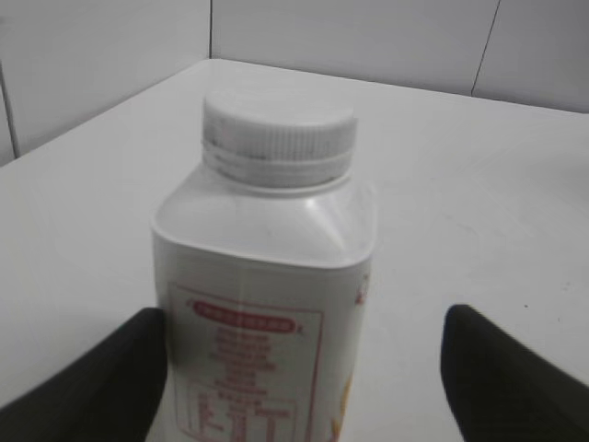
Where along the depth axis is the bottle located at [267, 276], counting from the camera?
[A] 20.3 cm
[B] 10.2 cm
[C] 5.1 cm
-> B
the surface at [87, 325] further from lens than the surface at [581, 412]
[A] No
[B] Yes
-> B
Can you tell how far the surface at [68, 332] is from the camera?
[A] 70.3 cm
[B] 37.9 cm
[C] 20.5 cm
[D] 11.0 cm
-> C
Could you estimate how far the surface at [465, 76] is from the camera?
[A] 34.1 cm
[B] 70.1 cm
[C] 48.9 cm
-> B
How far away from the viewer does the surface at [31, 36] sit?
[A] 49.4 cm
[B] 34.6 cm
-> B
Determine whether the surface at [177, 410] is positioned farther from the camera than the surface at [570, 247].
[A] Yes
[B] No
-> B
